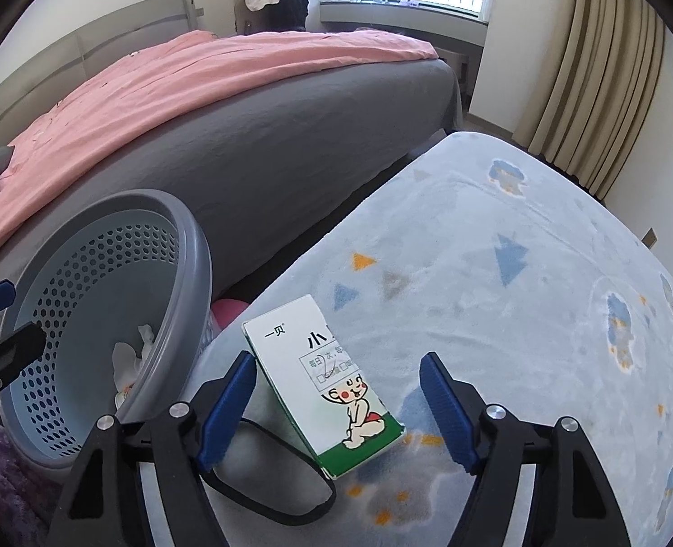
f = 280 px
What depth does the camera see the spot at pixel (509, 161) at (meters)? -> ~0.295 m
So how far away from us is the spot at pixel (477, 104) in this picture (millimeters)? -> ~1413 mm
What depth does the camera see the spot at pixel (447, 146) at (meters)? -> ~0.296 m
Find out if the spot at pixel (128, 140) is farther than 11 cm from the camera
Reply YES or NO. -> YES
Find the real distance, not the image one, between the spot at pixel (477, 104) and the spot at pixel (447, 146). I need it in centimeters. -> ~168.1 cm
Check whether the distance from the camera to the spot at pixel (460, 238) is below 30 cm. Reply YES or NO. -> YES
